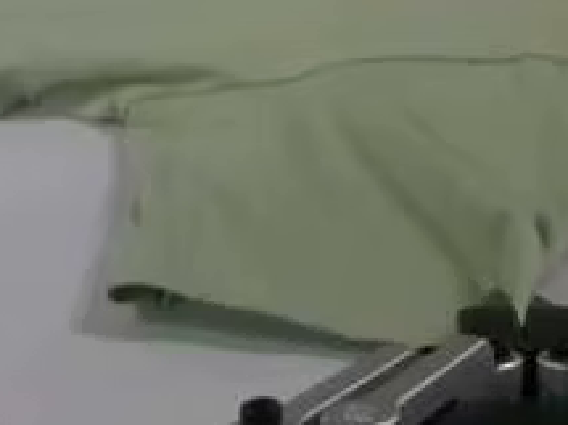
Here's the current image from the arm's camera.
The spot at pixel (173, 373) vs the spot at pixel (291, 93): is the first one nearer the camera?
yes
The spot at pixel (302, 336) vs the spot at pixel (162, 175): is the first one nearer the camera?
yes
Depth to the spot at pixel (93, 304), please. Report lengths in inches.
10.2 inches
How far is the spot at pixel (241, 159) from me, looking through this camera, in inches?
11.5 inches
